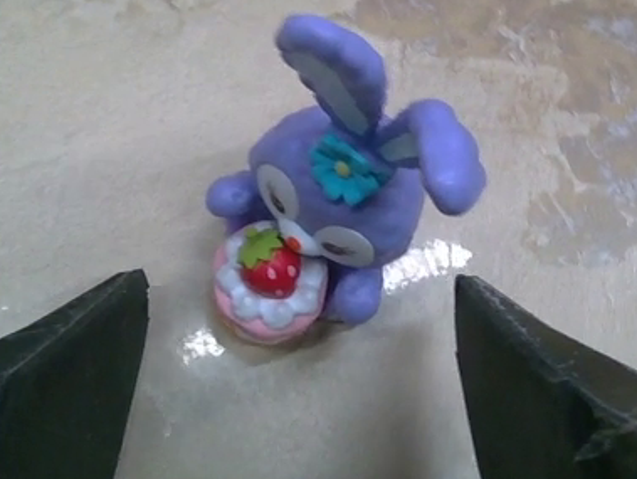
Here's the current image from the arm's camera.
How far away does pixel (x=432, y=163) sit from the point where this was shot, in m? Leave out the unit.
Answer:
0.087
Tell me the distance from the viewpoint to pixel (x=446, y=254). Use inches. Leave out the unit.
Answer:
6.9
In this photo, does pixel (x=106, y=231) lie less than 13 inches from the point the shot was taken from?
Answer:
yes
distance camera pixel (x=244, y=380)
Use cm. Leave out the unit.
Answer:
15.7
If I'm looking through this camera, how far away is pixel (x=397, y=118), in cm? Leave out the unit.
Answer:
9.9
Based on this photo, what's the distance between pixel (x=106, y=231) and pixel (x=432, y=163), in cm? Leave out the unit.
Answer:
10.1
